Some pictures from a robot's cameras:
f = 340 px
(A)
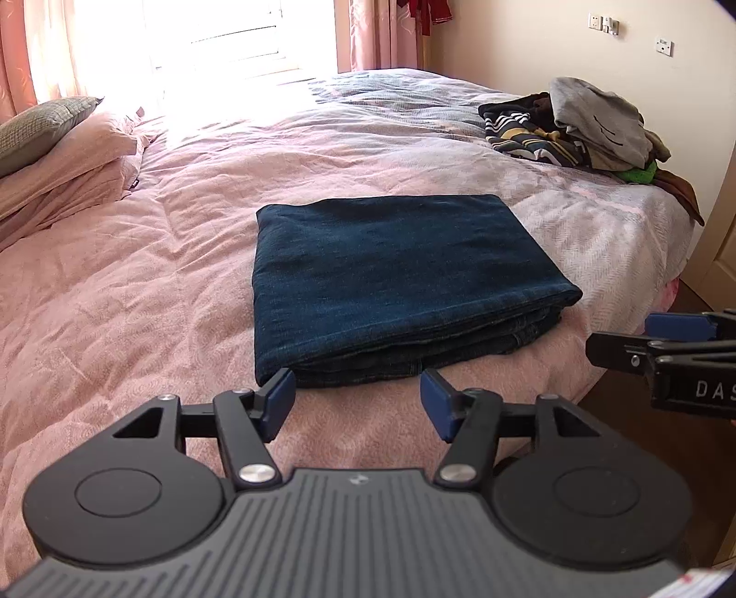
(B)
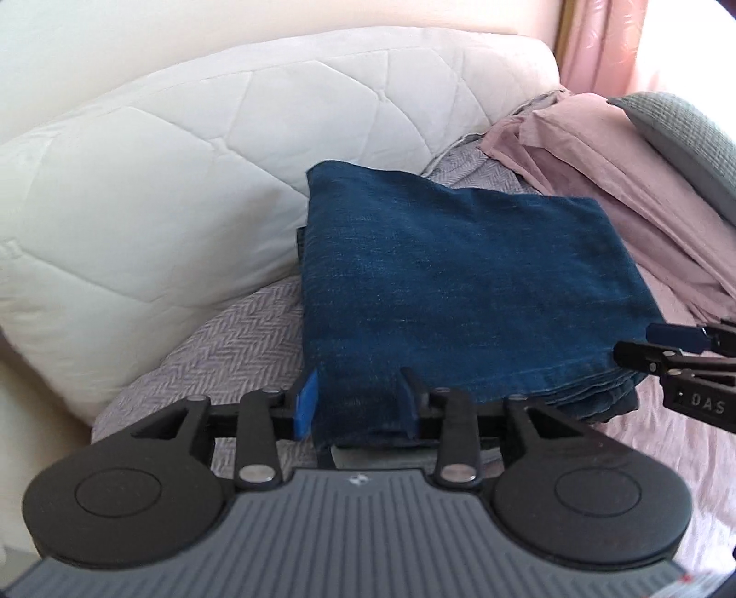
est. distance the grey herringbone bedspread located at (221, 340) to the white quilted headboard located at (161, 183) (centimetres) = 15.8
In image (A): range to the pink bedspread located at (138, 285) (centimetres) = 35.3
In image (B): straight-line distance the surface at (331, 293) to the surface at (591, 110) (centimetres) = 57.0
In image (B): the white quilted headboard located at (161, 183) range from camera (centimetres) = 25.3
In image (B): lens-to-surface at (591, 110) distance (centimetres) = 42.9
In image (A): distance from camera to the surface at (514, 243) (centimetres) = 33.2
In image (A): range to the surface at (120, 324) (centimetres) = 29.7
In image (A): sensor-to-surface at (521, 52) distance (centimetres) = 142.2
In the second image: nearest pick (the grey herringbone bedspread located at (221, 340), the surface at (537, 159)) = grey herringbone bedspread located at (221, 340)
